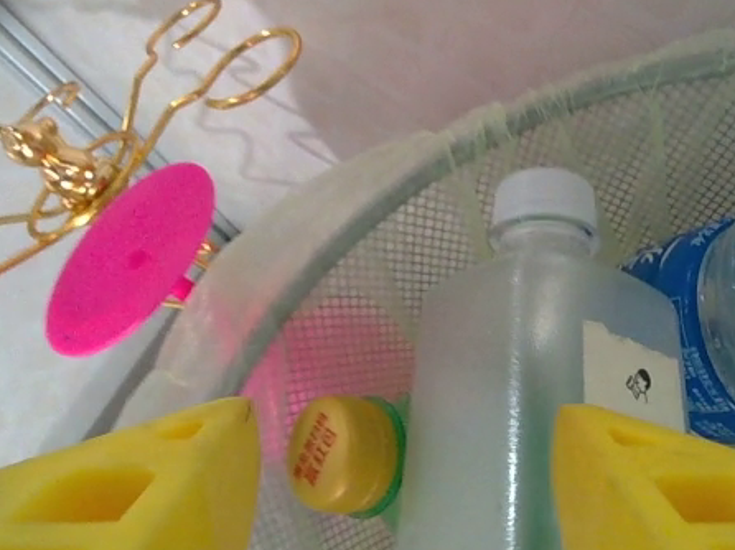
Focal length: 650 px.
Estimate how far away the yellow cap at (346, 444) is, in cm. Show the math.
Physical size ≈ 3.0 cm
Endpoints: (343, 514), (349, 395)
Size in pixels = √((349 - 343)² + (514 - 395)²) = 119 px
Distance from the camera = focal length × physical size / size in pixels = 650 × 3.0 / 119 = 16.4 cm
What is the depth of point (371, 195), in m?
0.207
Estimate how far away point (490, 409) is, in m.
0.145
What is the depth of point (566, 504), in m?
0.086
